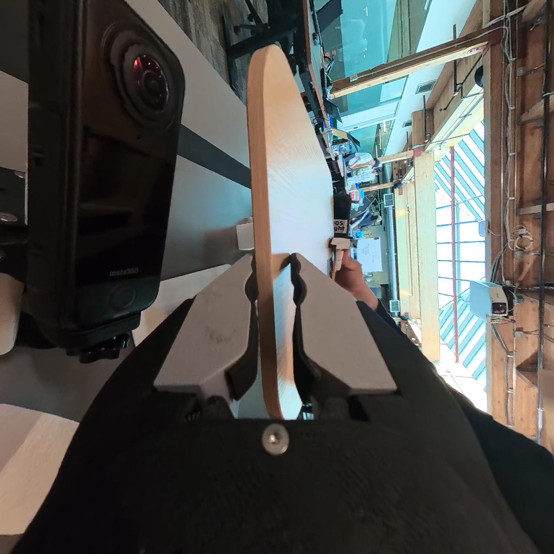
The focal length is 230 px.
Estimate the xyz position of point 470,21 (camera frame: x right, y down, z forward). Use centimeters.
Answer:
(326.6, -432.5, 393.0)

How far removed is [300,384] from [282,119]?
5.46 inches

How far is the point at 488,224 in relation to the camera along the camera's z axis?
3702 millimetres

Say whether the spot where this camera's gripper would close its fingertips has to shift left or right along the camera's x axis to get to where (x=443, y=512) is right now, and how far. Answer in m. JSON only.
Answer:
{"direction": "right", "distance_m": 0.029}

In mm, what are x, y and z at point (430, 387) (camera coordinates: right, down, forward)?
(42, 30, 64)

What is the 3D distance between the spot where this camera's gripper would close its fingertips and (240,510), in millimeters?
125

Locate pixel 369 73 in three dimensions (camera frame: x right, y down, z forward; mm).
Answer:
(1517, -3334, 3801)

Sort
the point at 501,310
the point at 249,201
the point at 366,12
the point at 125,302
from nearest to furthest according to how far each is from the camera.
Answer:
1. the point at 125,302
2. the point at 249,201
3. the point at 501,310
4. the point at 366,12

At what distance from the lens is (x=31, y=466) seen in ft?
0.412

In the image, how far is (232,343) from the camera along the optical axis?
76mm

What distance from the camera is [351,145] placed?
371.6 cm

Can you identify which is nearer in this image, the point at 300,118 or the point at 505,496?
the point at 300,118

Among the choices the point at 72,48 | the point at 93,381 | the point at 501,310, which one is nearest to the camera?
the point at 72,48

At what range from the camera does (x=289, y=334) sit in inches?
5.78

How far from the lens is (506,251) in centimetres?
357.9

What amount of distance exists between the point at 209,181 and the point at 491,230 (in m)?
4.836

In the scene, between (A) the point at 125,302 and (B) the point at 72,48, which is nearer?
(B) the point at 72,48

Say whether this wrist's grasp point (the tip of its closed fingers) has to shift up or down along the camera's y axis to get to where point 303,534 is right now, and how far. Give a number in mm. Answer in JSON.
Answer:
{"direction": "down", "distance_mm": 57}

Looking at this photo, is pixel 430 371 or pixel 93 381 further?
pixel 93 381

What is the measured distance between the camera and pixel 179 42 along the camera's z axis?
1.115 ft

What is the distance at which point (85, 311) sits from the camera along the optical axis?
88mm

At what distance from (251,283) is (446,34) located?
6844mm

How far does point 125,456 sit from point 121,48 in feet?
0.367

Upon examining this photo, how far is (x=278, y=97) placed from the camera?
0.127m

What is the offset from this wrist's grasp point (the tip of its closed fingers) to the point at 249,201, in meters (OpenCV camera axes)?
(-0.062, -0.157, 0.377)

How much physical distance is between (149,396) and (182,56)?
1.534ft

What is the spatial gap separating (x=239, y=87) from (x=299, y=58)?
0.627 meters
